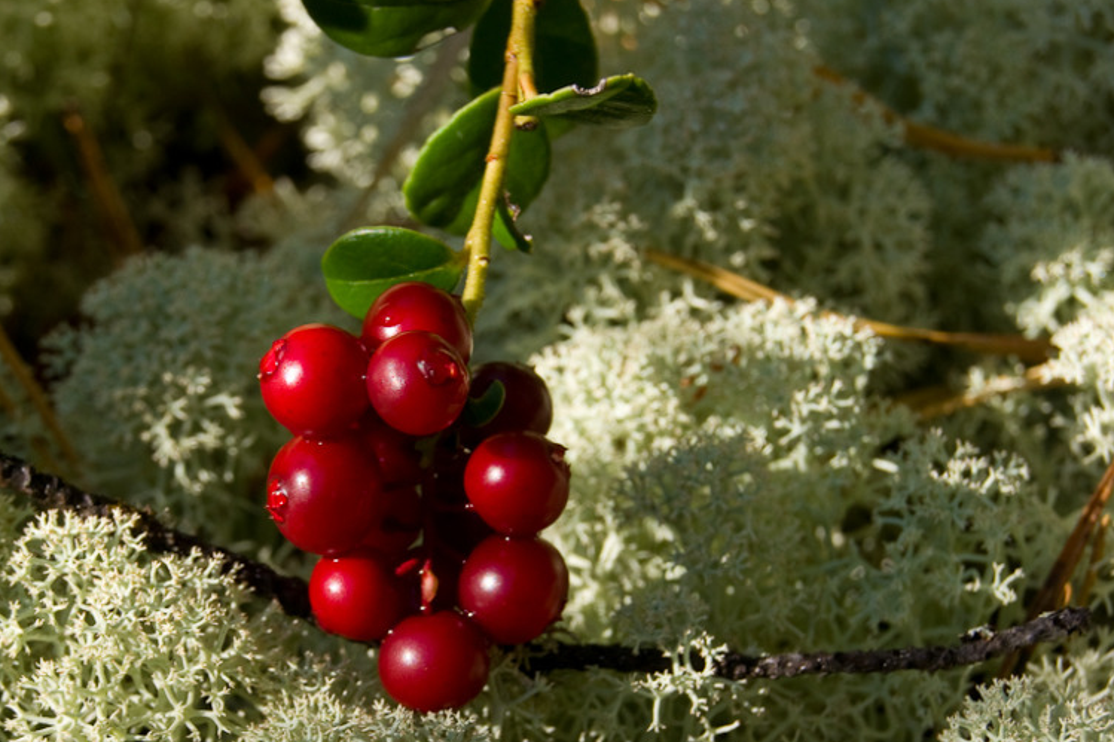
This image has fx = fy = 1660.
What's the depth to the green leaf with serrated edge located at (597, 103)? Give it in centimetres. Number only. 11.1
Estimate how far the red berry located at (324, 494) lies from the green leaf located at (466, 165) in the physical scene. Give it in centimetres. Number only. 3.2
Give the 3D distance separating the green leaf with serrated edge located at (597, 103) and the thin twig located at (15, 479). Give it in centimetres. Number only. 4.8
The green leaf located at (466, 165) is how far from the camera? Give it in centimetres. Number only. 12.4
Who is nearer to the camera, the brown pine needle located at (876, 327) or the red berry located at (324, 494)? red berry
